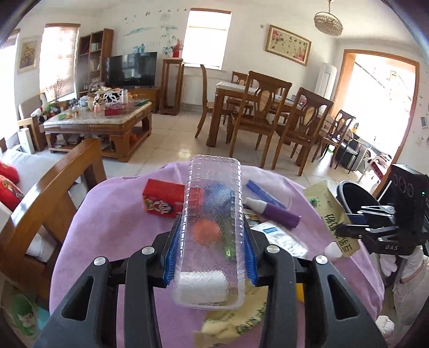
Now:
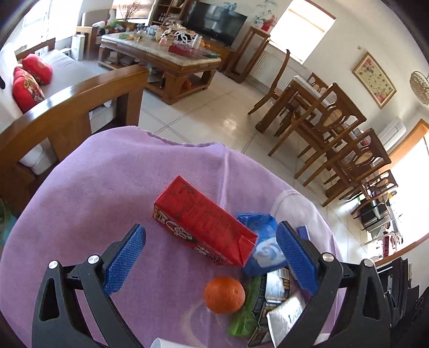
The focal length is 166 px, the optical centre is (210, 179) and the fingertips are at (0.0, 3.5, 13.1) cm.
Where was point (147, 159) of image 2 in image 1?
[131, 186]
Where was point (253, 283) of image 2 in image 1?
[223, 219]
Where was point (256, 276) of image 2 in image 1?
[223, 217]
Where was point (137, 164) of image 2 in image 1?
[127, 190]
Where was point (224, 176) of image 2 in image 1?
[179, 176]
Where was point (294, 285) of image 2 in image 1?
[263, 217]
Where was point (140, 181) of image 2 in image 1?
[132, 197]
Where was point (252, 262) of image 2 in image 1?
[213, 205]
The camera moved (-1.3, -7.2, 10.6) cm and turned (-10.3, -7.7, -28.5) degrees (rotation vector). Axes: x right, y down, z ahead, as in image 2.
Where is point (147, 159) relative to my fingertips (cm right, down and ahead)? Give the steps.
Same point in image 1: (131, 186)
Lens distortion: too large to triangulate
Depth ≈ 16.8 cm
Right of the camera ≈ -6.8 cm
Down from the camera ≈ -2.1 cm
From the fingertips = (right, down, depth) − fingertips = (-6.8, -2.1, 16.8) − (0.0, 3.5, 13.1) = (-6.8, -5.6, 3.7) cm
Between the fingers? no
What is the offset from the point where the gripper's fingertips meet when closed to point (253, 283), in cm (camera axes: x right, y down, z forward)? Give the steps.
Same point in image 1: (223, 219)
Lens distortion: too large to triangulate
Depth ≈ 13.6 cm
Right of the camera ≈ 4.2 cm
Down from the camera ≈ 10.2 cm
From the fingertips = (right, down, depth) − fingertips = (4.2, 10.2, 13.6) − (0.0, 3.5, 13.1) = (4.2, 6.7, 0.5) cm
Between the fingers? no
